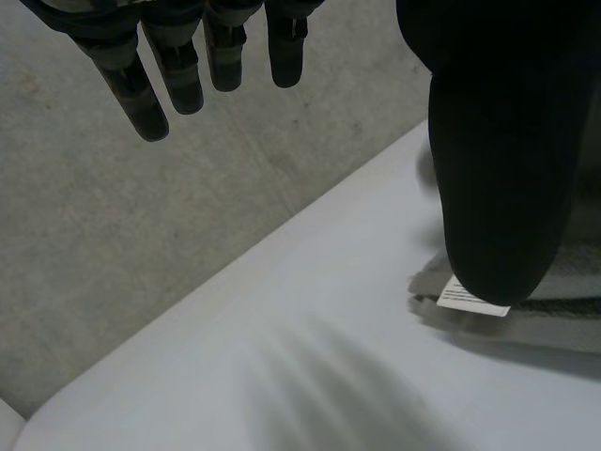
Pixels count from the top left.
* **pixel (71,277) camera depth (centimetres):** 60
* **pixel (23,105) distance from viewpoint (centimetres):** 55
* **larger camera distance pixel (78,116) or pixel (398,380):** pixel (78,116)
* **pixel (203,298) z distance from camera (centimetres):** 60
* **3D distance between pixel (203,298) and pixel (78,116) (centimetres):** 35
